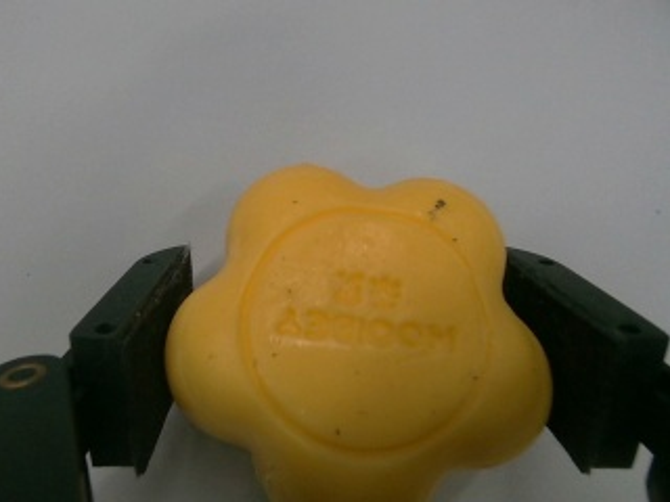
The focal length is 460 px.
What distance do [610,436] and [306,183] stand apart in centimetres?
5.9

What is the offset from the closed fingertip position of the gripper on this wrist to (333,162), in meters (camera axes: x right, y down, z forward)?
(0.000, -0.031, 0.005)

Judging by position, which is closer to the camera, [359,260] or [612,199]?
[359,260]

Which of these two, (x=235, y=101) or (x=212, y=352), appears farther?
(x=235, y=101)

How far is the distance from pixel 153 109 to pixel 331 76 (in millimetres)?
50

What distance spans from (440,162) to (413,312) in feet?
0.23

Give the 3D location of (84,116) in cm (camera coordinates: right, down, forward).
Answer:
(-6.8, -3.7, 11.7)

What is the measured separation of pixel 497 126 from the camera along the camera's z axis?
0.13 m

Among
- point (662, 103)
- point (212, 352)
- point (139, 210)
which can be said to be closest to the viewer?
point (212, 352)

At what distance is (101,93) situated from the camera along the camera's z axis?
0.393ft

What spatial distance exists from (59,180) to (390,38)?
0.10 metres

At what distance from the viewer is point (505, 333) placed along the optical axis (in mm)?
69

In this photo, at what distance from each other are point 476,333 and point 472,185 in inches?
2.50

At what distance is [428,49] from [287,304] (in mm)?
102

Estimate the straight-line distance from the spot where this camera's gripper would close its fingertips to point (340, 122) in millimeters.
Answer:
43

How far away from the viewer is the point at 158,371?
0.07 m

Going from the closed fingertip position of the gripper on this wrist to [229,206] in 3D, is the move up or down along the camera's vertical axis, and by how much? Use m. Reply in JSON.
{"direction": "up", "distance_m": 0.019}

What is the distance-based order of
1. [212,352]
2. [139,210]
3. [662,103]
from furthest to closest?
[662,103] → [139,210] → [212,352]

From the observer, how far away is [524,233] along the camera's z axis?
11.7 centimetres

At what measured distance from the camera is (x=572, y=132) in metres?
0.13

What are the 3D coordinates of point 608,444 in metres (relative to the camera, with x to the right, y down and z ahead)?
(0.040, 0.029, 0.071)

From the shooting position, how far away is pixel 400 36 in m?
0.13

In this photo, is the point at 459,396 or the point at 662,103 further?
the point at 662,103

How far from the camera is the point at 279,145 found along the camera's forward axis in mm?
119

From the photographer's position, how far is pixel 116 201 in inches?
4.33

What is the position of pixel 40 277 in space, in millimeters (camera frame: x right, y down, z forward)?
(-70, 6, 102)

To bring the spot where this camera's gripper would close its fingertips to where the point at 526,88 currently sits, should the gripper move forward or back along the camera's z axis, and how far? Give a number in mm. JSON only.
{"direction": "forward", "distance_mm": 18}
